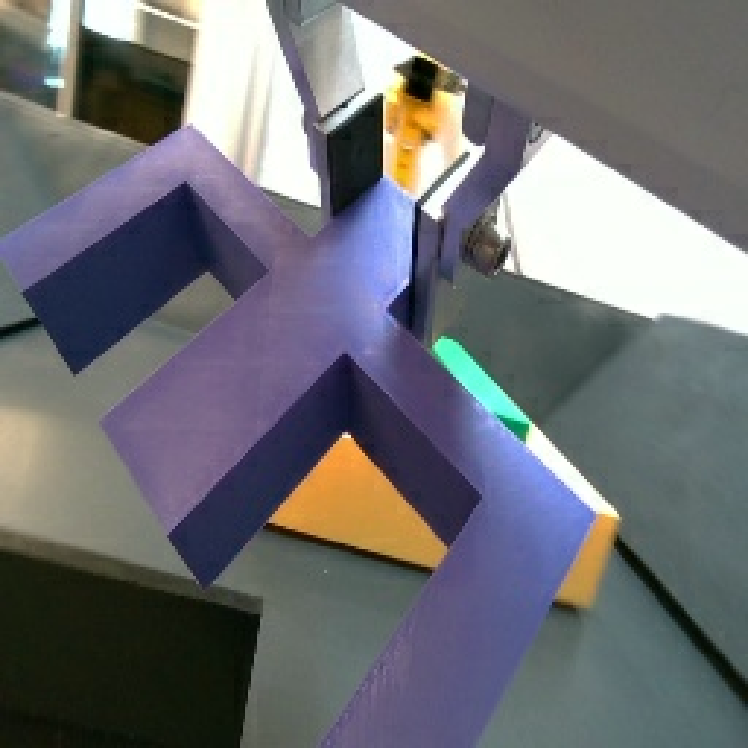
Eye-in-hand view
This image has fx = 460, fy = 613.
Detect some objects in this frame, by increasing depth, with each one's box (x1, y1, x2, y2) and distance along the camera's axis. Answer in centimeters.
- orange block: [269, 427, 619, 608], 26.6 cm
- green block: [432, 336, 532, 441], 40.2 cm
- yellow robot: [386, 56, 465, 196], 56.7 cm

